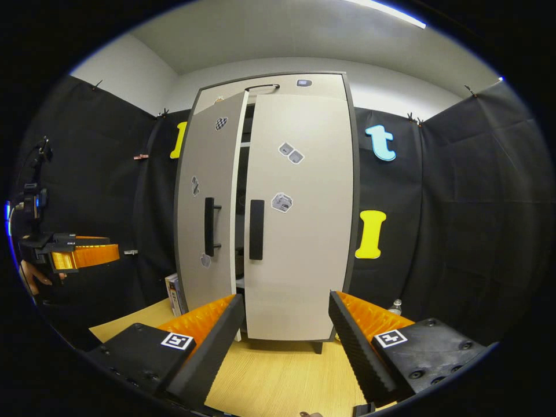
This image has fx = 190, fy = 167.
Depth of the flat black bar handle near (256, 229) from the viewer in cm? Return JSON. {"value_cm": 38.4}
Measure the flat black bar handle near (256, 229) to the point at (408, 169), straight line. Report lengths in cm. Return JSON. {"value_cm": 110.5}
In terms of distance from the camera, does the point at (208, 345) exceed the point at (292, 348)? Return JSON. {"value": false}
